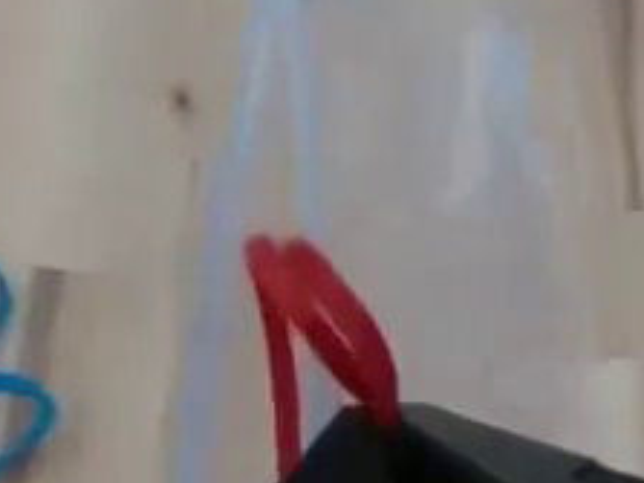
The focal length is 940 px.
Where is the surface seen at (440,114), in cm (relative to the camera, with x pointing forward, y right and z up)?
(29.3, 3.6, 3.9)

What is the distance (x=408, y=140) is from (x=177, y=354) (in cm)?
9.6

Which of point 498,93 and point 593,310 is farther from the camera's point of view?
point 498,93

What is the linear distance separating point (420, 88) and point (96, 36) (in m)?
0.106

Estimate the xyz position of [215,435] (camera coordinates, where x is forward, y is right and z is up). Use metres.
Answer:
(0.255, -0.030, -0.053)

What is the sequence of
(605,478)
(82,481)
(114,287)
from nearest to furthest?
(605,478)
(82,481)
(114,287)

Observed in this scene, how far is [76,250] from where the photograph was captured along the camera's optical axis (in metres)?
0.276

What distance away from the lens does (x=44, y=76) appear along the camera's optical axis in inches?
11.79

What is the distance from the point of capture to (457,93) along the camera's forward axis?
29.6 cm

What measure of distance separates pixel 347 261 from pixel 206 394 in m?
0.056

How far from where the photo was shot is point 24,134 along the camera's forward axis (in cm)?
29.1

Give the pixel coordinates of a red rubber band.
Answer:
(313, 339)

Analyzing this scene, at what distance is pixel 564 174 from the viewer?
285mm

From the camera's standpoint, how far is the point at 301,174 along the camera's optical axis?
28.5 centimetres

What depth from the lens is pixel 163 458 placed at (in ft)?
0.828

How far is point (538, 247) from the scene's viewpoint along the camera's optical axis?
0.905ft

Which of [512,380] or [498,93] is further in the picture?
[498,93]

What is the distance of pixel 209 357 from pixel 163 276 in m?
0.028
